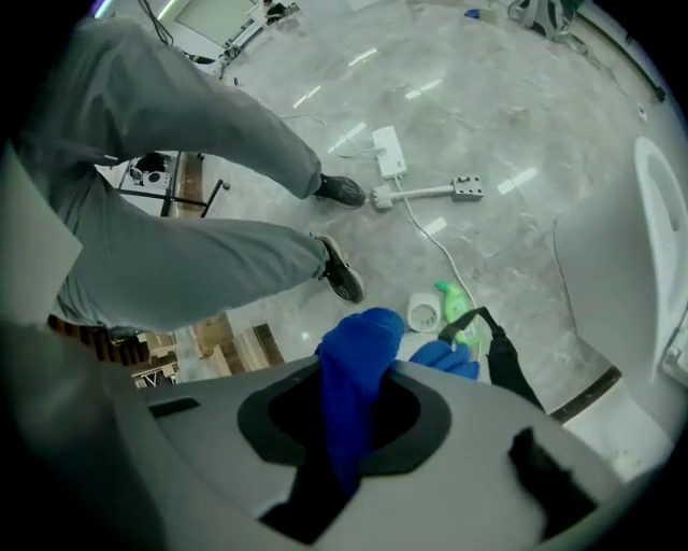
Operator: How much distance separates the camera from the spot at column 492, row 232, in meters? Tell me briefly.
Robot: Maybe 0.389 m.
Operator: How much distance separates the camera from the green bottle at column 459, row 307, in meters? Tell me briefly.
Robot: Maybe 0.433 m.
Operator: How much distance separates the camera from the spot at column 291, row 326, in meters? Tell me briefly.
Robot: Maybe 0.793 m.
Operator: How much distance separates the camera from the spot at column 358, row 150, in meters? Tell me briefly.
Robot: Maybe 0.564 m.
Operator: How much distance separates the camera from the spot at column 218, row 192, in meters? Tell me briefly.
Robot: Maybe 1.185 m.
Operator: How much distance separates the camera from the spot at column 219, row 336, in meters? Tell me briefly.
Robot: Maybe 1.006 m.
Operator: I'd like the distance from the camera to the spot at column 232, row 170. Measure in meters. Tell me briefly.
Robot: Maybe 1.068 m.
